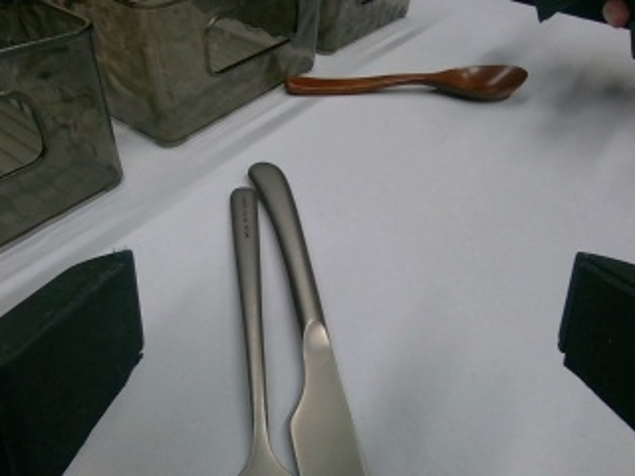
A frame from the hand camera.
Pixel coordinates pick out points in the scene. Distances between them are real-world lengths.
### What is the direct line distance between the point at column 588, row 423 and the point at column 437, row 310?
approximately 6.5 centimetres

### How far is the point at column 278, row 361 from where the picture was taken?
approximately 15.9 centimetres

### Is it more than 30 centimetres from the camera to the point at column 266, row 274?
no

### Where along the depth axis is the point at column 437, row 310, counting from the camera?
approximately 18.4 centimetres

